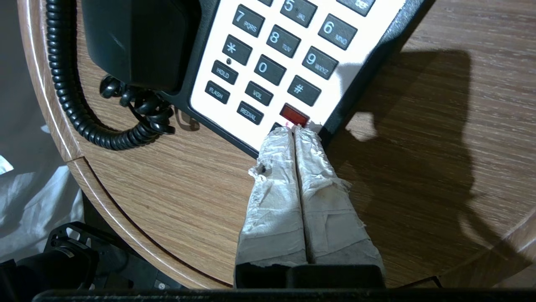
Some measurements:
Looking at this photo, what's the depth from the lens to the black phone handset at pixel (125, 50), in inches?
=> 4.7 inches.
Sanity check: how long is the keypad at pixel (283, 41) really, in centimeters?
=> 1.3 centimeters.
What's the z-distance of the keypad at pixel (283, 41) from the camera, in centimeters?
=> 11.7 centimeters.
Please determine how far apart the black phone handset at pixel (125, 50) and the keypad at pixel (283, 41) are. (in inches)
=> 2.8 inches.
